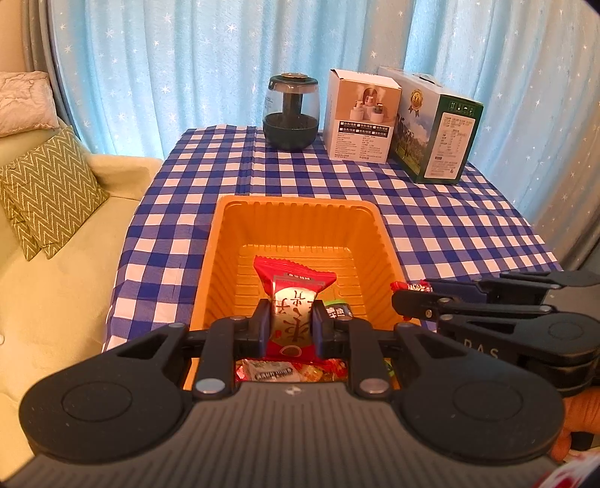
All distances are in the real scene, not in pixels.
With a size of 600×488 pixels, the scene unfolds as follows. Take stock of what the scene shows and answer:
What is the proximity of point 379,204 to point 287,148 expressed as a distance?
24.6 centimetres

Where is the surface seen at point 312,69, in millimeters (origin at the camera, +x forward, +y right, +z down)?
(746, 62, -513)

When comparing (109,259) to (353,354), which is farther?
(109,259)

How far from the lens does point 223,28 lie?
0.664 metres

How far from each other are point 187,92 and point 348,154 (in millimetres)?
639

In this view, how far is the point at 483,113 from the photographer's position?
716mm

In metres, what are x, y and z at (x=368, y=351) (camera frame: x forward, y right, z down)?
(0.076, 0.022, 0.034)

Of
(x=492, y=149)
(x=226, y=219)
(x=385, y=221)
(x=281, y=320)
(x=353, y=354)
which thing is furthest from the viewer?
(x=492, y=149)

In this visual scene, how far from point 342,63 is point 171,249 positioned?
0.753m

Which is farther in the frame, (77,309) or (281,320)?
(77,309)

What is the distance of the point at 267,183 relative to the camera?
1.659 ft

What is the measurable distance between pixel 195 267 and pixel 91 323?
21.72 inches

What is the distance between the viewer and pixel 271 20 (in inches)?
24.79

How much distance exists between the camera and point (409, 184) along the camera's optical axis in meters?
0.536

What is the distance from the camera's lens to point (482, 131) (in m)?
0.750

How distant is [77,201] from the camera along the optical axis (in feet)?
2.688

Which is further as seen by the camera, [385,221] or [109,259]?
[109,259]

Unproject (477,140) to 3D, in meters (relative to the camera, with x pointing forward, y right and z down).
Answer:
(0.779, 0.646, -0.336)

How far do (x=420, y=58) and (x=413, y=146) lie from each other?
399mm

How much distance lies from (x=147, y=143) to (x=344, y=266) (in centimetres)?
101.5

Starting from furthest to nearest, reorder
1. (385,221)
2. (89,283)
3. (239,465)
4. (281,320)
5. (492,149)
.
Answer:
1. (492,149)
2. (89,283)
3. (385,221)
4. (281,320)
5. (239,465)

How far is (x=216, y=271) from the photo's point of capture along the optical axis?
285 mm

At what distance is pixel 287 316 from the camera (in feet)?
0.467
